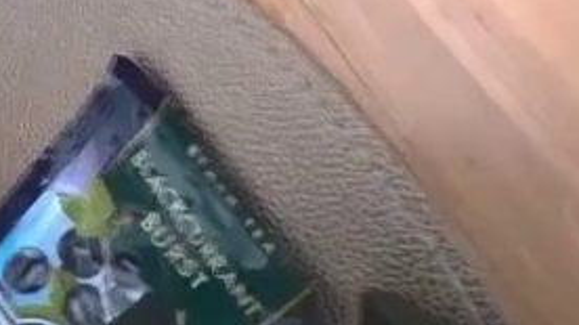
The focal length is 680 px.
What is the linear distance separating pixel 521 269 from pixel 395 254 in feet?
0.060

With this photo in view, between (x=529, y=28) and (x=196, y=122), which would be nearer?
(x=529, y=28)

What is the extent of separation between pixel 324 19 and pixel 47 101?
6.1 centimetres

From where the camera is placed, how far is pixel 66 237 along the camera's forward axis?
4.68 inches

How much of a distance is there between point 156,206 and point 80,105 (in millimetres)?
32

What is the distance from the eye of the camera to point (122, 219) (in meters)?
0.115

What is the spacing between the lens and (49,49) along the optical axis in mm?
133

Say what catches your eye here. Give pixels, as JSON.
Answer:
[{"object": "dark blue packet", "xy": [141, 292]}]

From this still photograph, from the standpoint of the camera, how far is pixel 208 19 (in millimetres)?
118

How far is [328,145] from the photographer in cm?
11.2

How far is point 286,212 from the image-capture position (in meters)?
0.117

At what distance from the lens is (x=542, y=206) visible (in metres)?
0.101

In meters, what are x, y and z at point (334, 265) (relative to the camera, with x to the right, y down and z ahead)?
(0.007, 0.017, 0.114)

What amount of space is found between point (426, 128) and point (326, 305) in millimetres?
34

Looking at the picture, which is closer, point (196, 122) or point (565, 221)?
point (565, 221)

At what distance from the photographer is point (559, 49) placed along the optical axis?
0.320ft

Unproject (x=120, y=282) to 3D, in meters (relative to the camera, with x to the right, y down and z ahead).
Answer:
(-0.030, 0.021, 0.117)

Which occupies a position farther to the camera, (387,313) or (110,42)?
(110,42)
